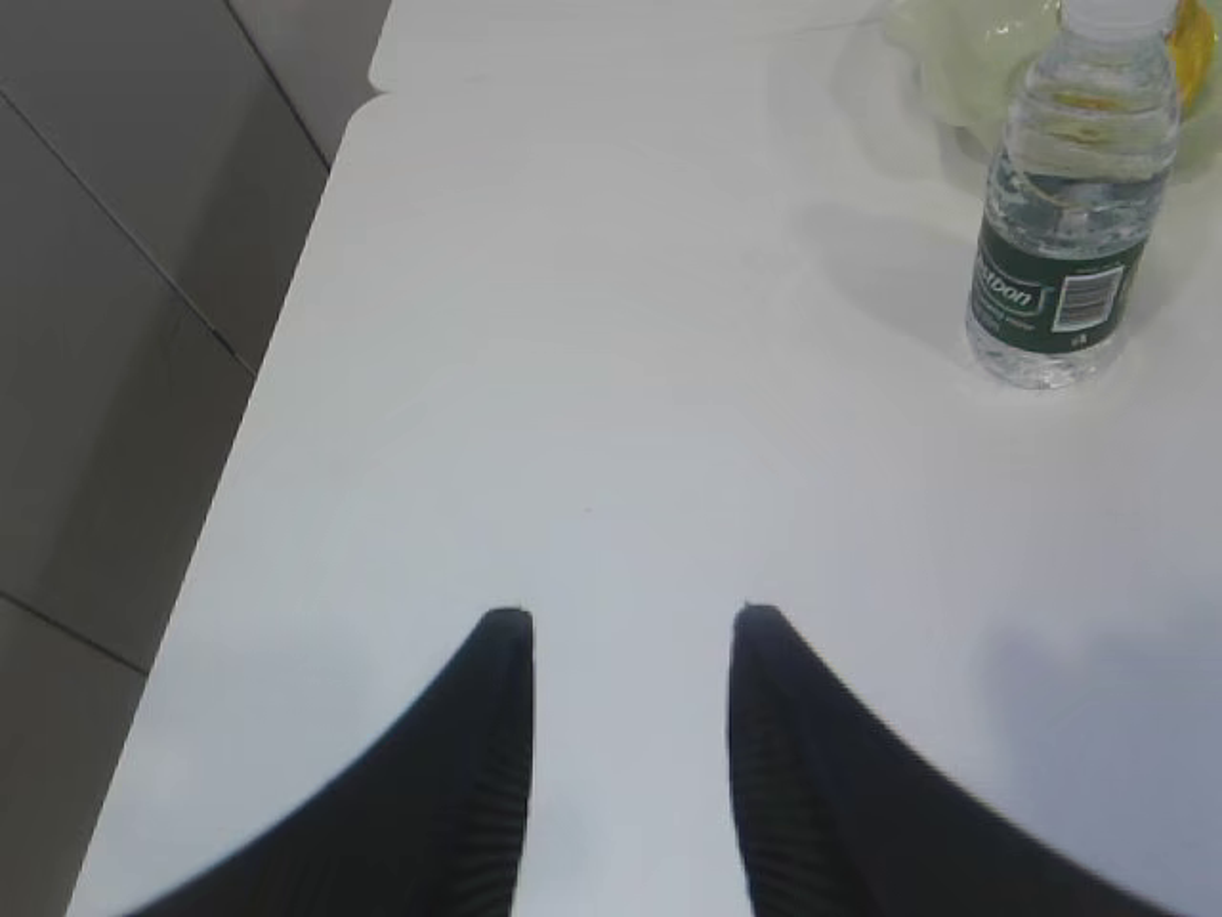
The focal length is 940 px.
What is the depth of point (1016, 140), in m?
0.326
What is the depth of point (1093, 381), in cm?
40.1
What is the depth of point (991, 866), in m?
0.067
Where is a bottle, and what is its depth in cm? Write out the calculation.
Pixel: (1070, 213)
Endpoints: (992, 160), (1160, 210)
Span in pixels = sqrt((1160 - 992)**2 + (210 - 160)**2) = 175 px
Actual span ~ 5.9 cm
Distance from the camera = focal length * actual span / span in pixels = 940 * 5.9 / 175 = 31.7 cm
